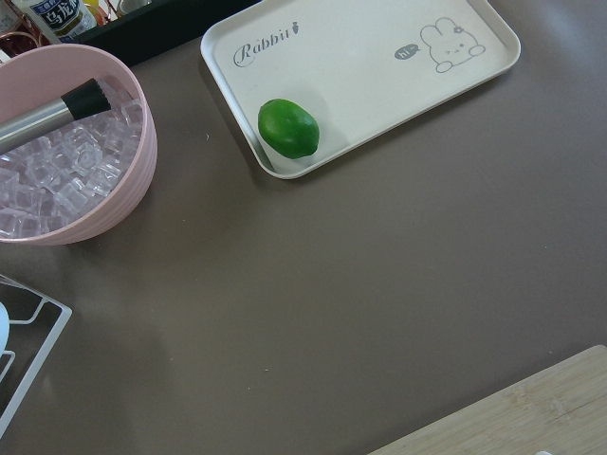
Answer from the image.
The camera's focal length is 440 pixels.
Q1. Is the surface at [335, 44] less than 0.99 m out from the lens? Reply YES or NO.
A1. YES.

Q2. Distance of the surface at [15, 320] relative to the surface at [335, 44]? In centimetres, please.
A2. About 44.7 cm.

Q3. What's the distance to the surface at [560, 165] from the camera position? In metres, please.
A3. About 0.434 m.

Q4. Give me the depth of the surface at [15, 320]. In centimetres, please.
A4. About 43.3 cm.

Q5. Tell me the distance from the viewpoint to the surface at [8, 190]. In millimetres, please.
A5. About 411 mm.

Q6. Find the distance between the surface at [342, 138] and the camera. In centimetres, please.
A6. About 46.7 cm.

